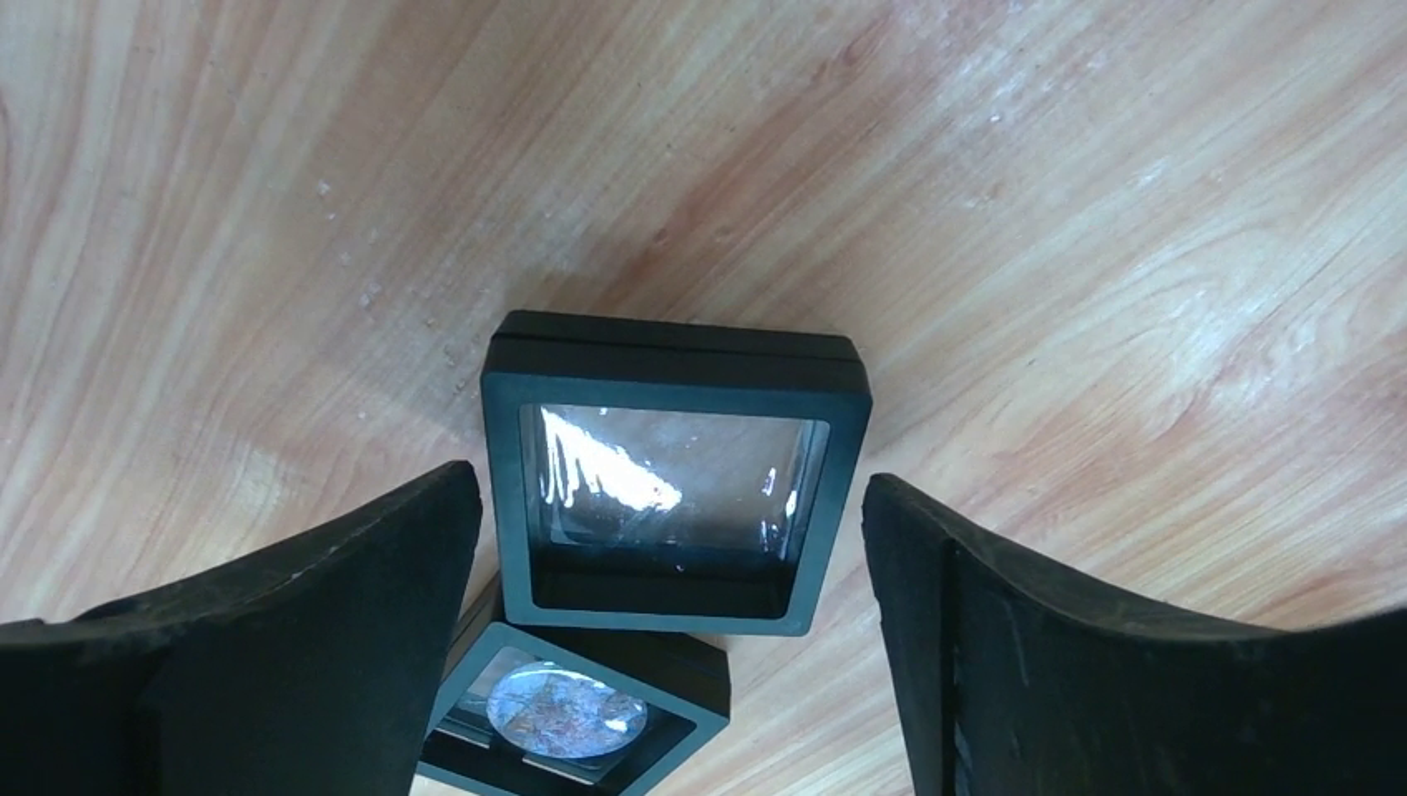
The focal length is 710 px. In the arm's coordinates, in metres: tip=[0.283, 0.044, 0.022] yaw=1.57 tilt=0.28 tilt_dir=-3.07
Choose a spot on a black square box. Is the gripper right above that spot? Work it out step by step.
Black square box: pixel (672, 481)
Going straight down, the gripper lands at: (668, 479)
Offset right in the picture ≈ 0.001 m
Offset up in the picture ≈ 0.000 m
Picture right, in the arm's axes = (cos(yaw), sin(yaw)) = (cos(1.57), sin(1.57)) = (0.001, 1.000)
Picture up, in the arm's axes = (-sin(yaw), cos(yaw)) = (-1.000, 0.001)
Move = offset right × picture right + offset up × picture up = 0.001 × (0.001, 1.000) + 0.000 × (-1.000, 0.001) = (0.000, 0.001) m
Goal = tip + move = (0.283, 0.044) + (0.000, 0.001) = (0.283, 0.045) m
Length of the move = √(0.000² + 0.001²) = 0.001 m
Lined up (within 0.02 m)? 0.001 < 0.02, so yes
